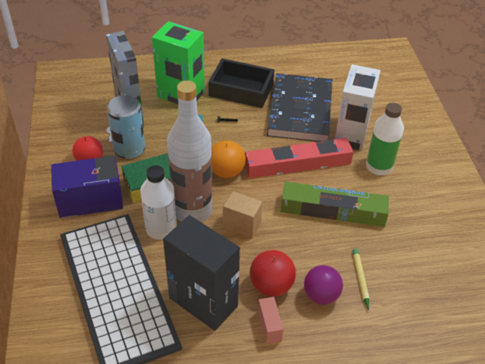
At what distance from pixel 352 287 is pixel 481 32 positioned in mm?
1981

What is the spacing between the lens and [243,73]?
154.1 centimetres

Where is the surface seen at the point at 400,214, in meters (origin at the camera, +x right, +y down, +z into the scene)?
(0.306, 0.062, 1.281)

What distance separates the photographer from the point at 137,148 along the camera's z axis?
53.09 inches

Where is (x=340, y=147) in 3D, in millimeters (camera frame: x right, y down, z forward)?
(201, -70, 1351)

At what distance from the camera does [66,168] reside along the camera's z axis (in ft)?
4.05

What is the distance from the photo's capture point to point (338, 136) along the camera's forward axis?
4.550ft

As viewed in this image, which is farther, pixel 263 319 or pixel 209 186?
pixel 209 186

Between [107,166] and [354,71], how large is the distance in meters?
0.53

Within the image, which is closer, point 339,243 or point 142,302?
point 142,302

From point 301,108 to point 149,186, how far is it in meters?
0.46

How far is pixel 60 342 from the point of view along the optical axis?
3.536 feet

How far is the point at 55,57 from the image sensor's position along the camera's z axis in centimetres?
259.7

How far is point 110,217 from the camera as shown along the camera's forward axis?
1259 mm

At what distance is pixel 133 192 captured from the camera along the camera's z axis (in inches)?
49.69

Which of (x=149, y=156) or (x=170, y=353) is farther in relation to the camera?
(x=149, y=156)

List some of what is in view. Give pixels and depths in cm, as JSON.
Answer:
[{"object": "box", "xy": [86, 186], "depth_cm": 120.8}]

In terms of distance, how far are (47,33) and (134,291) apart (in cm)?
186.6
